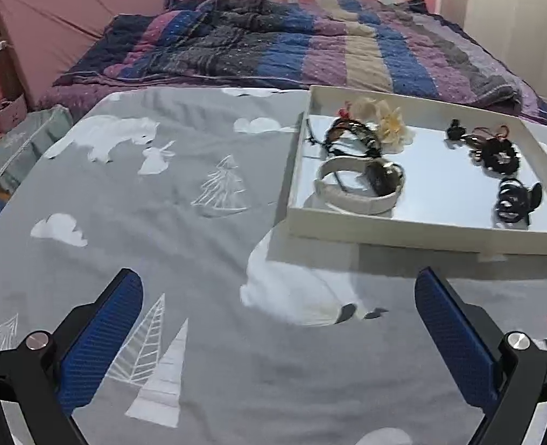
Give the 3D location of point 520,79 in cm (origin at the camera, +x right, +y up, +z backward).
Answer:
(112.0, 59.9, -108.9)

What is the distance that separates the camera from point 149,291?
24.5 centimetres

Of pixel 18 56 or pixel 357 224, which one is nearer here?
pixel 357 224

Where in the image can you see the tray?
(439, 234)

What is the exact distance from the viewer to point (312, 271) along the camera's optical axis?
0.262 meters

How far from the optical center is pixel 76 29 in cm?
122.3

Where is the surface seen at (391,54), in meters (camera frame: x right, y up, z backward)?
(0.509, 0.703, -1.223)

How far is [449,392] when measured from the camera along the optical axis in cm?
18.5

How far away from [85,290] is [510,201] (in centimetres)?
40.5

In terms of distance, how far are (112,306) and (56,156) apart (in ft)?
1.231

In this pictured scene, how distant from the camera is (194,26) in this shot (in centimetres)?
142.1

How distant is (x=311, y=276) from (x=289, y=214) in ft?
0.170

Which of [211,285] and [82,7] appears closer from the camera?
[211,285]

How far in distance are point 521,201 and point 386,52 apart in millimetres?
1215

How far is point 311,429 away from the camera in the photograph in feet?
0.582

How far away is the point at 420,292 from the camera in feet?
0.356

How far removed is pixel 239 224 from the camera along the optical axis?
0.966ft

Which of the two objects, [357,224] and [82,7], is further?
[82,7]
